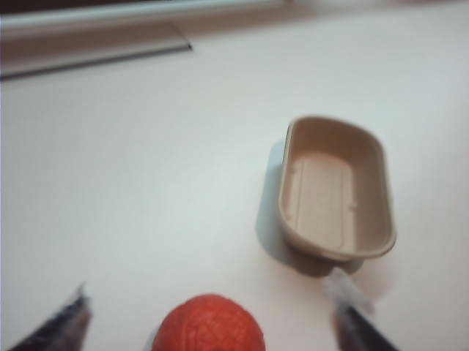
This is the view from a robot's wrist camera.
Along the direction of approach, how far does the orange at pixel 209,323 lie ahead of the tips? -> The orange at pixel 209,323 is 3 in ahead.
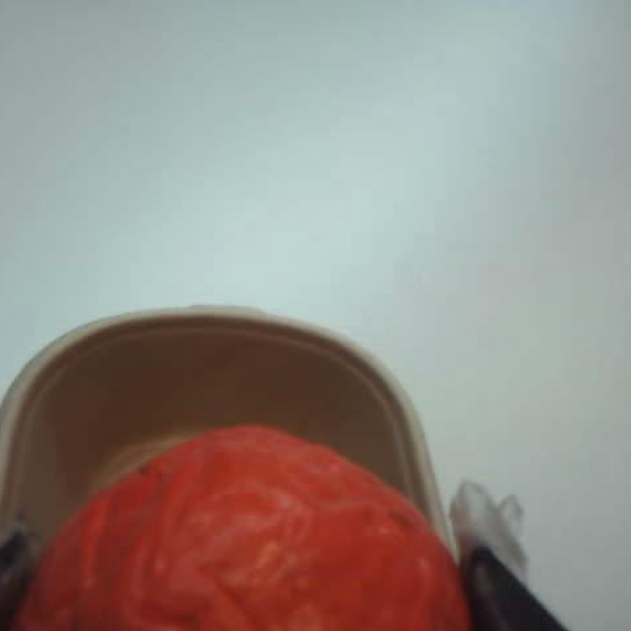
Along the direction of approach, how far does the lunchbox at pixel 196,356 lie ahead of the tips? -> The lunchbox at pixel 196,356 is 4 in ahead.
